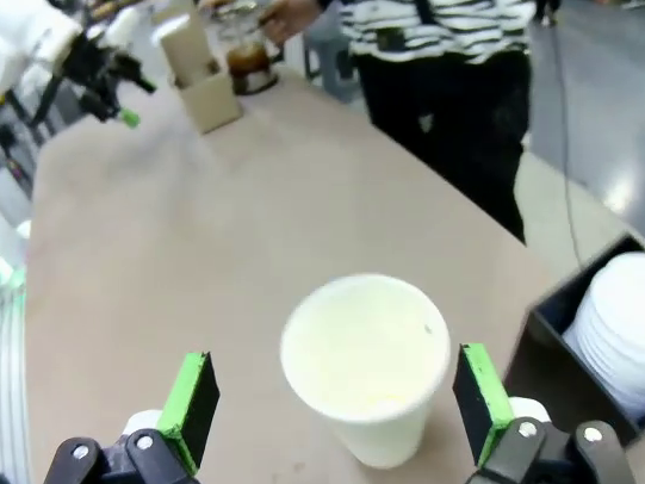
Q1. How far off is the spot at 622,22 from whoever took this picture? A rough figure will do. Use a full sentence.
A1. In this image, the depth of the spot at 622,22 is roughly 2785 mm.

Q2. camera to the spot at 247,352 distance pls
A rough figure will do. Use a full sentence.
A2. The range from the camera to the spot at 247,352 is 426 mm.

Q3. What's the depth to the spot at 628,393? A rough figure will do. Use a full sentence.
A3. The depth of the spot at 628,393 is 201 mm.

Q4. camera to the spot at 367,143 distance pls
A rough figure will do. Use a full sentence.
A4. Measured from the camera, the spot at 367,143 is 625 mm away.

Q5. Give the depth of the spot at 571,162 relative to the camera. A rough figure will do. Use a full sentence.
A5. In this image, the depth of the spot at 571,162 is roughly 1749 mm.

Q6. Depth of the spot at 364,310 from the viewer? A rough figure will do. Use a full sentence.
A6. The camera's distance to the spot at 364,310 comes out to 245 mm.

